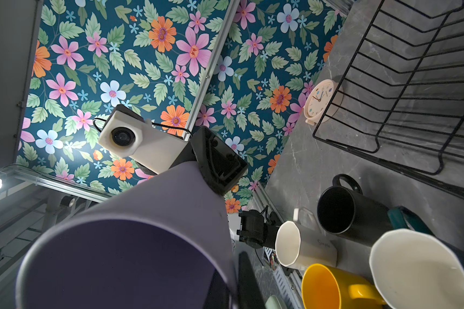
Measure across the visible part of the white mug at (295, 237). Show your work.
Actual size ≈ 10.1 cm
Endpoints: (276, 239), (324, 236)
Apparent size = sqrt((324 - 276)^2 + (239 - 236)^2) = 48 px
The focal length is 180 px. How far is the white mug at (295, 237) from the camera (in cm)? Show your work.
Depth = focal length * actual size / apparent size = 180 * 10.1 / 48 = 37.9 cm
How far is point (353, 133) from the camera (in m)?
0.458
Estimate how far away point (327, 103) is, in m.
0.547
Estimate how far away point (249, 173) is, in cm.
85.3
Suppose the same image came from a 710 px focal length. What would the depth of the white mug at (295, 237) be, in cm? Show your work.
Depth = focal length * actual size / apparent size = 710 * 10.1 / 48 = 149.4 cm
